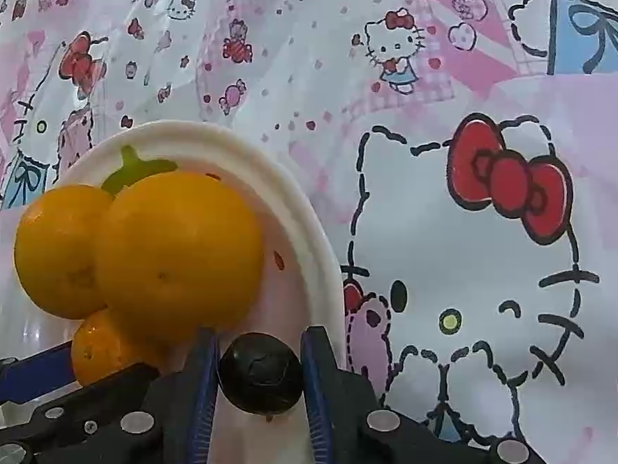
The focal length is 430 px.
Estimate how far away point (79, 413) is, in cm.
13.0
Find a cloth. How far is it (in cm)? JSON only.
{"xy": [526, 21], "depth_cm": 12.2}
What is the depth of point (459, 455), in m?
0.070
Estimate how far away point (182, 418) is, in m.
0.082
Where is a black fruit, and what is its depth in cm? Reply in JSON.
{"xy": [259, 367], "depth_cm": 11.1}
